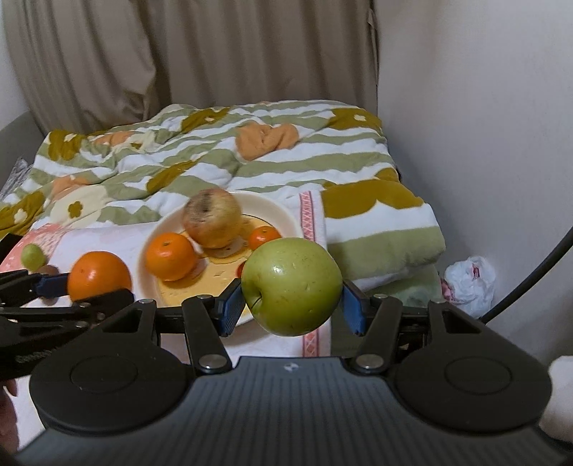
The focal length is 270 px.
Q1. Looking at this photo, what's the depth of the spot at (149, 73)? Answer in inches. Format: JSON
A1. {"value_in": 40.9}

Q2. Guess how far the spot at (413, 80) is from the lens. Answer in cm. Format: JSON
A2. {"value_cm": 78.3}

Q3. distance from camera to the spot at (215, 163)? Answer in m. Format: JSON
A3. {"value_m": 0.765}

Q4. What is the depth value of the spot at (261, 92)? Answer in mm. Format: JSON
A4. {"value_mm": 1301}

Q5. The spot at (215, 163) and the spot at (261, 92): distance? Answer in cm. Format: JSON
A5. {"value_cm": 74.8}

